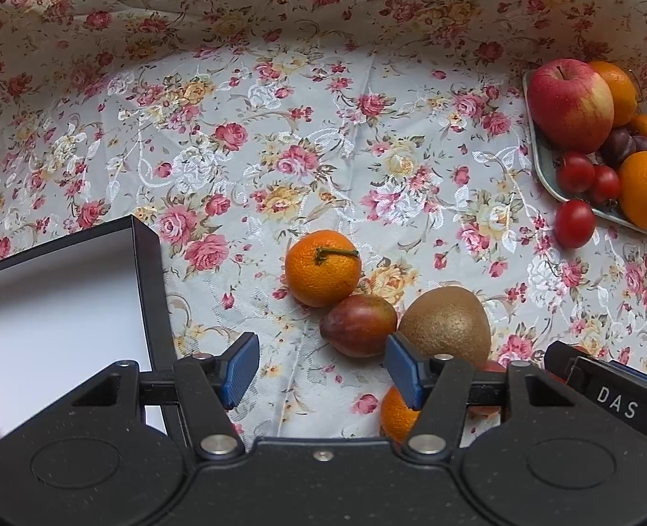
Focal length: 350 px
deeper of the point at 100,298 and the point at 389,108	the point at 389,108
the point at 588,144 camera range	20.1 centimetres
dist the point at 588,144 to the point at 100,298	36.8 centimetres
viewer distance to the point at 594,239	22.2 centimetres
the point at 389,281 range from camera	21.3 centimetres
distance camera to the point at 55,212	22.3 centimetres
